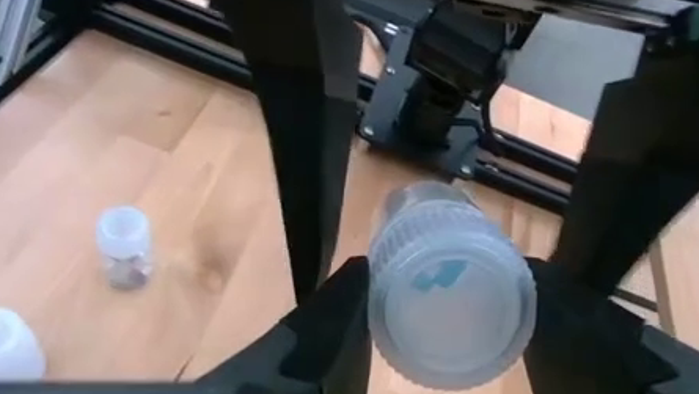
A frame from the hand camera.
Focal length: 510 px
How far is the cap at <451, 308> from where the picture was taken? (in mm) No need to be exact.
95

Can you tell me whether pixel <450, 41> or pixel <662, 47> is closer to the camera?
pixel <662, 47>

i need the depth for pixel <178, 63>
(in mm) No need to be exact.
554

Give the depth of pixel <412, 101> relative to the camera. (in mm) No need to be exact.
495

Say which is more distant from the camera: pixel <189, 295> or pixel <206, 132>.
pixel <206, 132>

